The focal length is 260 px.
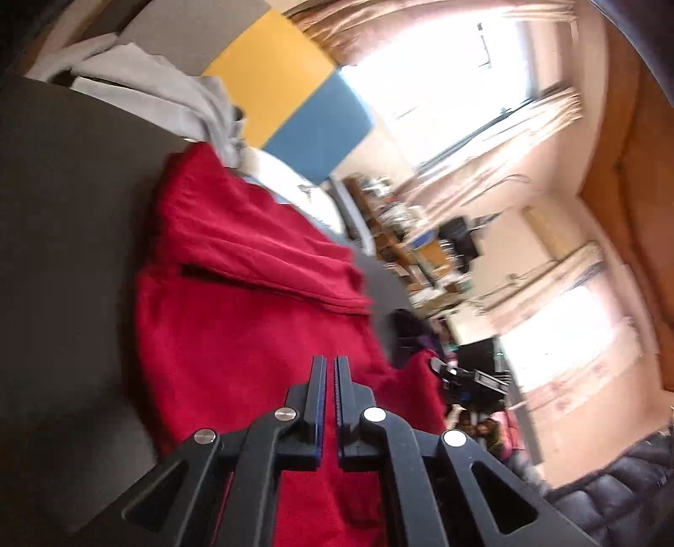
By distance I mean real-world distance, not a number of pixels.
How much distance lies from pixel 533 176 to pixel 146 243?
324.5 cm

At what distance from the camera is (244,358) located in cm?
21.8

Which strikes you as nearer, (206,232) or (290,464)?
(290,464)

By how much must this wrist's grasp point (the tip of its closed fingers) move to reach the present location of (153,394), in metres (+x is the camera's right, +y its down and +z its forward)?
(-0.123, 0.036, 0.006)

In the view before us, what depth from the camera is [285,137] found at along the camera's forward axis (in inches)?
35.13

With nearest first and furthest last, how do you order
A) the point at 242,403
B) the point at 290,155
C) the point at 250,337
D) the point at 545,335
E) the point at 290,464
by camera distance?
the point at 290,464 → the point at 242,403 → the point at 250,337 → the point at 290,155 → the point at 545,335

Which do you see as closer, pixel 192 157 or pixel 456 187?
pixel 192 157

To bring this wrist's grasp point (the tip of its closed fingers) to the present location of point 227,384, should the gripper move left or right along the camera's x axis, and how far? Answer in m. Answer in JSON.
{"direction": "left", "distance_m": 0.085}

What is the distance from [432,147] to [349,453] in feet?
6.745

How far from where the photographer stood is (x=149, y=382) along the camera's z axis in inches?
5.41

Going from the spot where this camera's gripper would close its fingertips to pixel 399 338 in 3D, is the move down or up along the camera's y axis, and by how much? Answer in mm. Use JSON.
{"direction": "down", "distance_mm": 85}

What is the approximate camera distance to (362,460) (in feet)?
0.211

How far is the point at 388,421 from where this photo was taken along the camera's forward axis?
0.235 feet

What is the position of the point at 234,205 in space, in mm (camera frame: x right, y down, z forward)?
(-115, -103, 278)

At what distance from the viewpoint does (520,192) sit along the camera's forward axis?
2.206 metres

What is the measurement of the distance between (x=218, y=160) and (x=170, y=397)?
9.74 inches

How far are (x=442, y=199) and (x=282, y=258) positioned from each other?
1735 mm

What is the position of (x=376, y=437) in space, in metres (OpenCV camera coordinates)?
(0.014, 0.045, 0.070)

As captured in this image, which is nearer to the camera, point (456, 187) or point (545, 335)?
point (456, 187)

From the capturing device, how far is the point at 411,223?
1743 mm

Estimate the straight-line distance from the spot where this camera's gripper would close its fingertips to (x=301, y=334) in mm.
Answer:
181

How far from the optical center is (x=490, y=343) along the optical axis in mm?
373

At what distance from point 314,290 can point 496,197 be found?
2.667 metres

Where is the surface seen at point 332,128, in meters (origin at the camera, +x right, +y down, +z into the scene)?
(0.000, -0.708, 0.962)

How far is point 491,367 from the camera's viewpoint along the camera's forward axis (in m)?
0.348

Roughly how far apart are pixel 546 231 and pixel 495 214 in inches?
59.83

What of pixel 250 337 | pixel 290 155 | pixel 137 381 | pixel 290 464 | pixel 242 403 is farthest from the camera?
pixel 290 155
